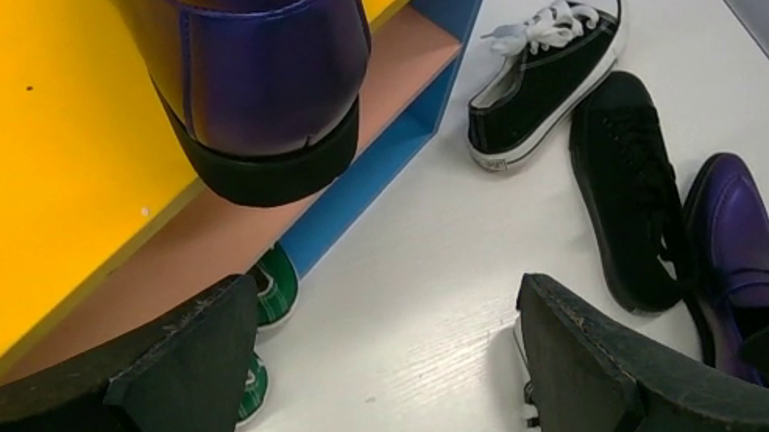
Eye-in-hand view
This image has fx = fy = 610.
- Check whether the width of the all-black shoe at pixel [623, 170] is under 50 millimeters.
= nope
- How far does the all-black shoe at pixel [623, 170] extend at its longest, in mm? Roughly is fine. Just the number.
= 223
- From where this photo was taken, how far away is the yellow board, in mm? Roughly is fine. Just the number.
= 247
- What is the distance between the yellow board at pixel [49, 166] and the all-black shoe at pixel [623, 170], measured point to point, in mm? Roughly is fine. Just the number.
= 467
